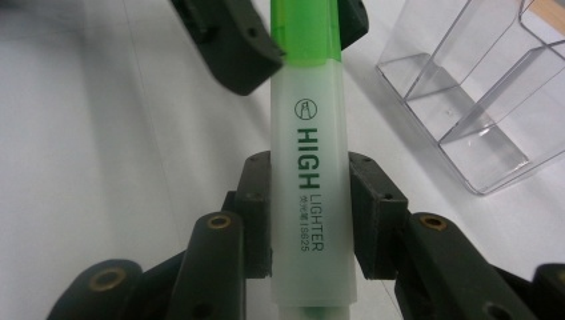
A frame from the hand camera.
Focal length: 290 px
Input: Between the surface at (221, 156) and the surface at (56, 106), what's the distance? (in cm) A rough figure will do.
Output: 11 cm
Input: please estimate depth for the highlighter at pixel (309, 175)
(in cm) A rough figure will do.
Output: 8 cm
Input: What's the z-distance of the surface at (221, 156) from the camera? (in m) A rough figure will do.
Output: 0.18 m
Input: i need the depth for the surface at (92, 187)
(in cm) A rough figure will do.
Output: 16 cm
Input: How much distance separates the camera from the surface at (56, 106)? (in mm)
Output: 187 mm
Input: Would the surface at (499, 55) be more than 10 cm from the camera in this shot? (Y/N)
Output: Y
